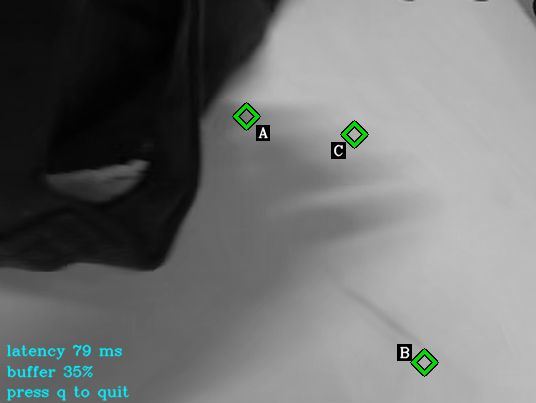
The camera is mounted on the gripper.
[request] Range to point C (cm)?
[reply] That's 28.6 cm.
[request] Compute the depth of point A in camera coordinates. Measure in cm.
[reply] Somewhere near 24.6 cm.
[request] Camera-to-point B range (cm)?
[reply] 23.1 cm, roughly.
